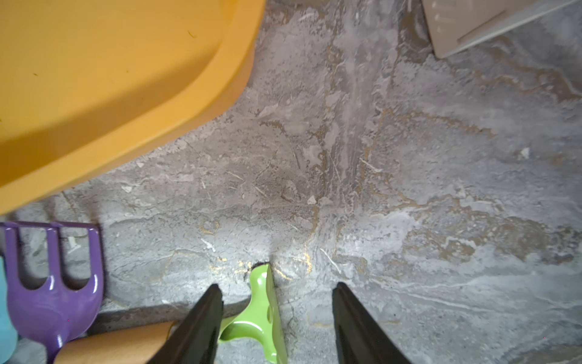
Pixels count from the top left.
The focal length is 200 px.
Operator: In a straight line, how far is the glossy yellow plastic storage box seen at (118, 73) from the fingertips, in inches?
Robot: 6.3 in.
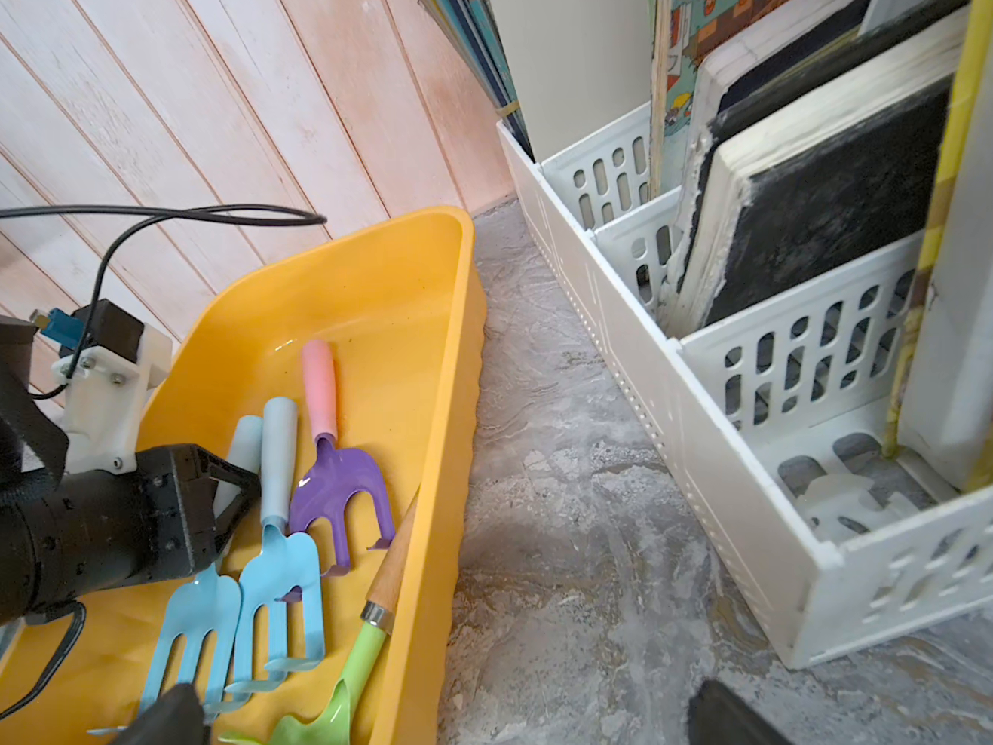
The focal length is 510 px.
Operator: In a straight line, how far is the handle seen at (316, 360) from the fingertips, in inches?
Robot: 13.4 in.
